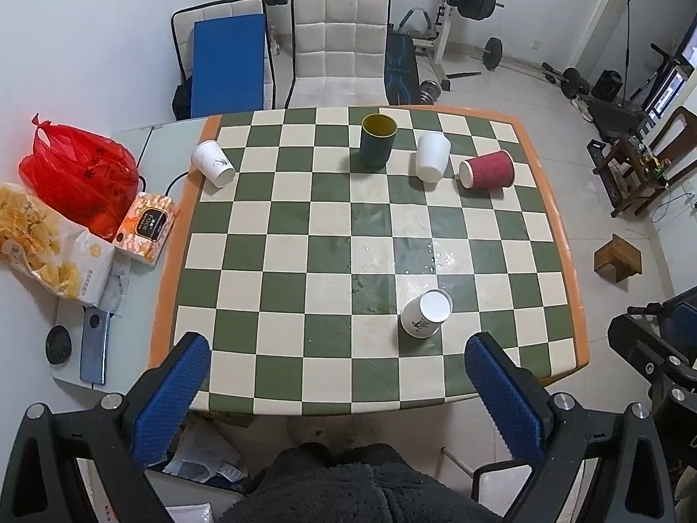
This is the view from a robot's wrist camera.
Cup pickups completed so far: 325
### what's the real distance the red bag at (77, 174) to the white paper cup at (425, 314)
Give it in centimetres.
The distance is about 67.1 centimetres.

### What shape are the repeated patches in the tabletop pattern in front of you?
Squares, like a checkerboard

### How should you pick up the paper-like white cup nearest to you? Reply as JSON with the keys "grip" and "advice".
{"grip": "gentle", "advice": "Close the jaws lightly around its sides so it isn't crushed, and keep it level while lifting."}

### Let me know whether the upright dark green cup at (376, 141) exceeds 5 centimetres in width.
yes

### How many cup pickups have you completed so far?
325 cup pickups

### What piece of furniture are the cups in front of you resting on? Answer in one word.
Table

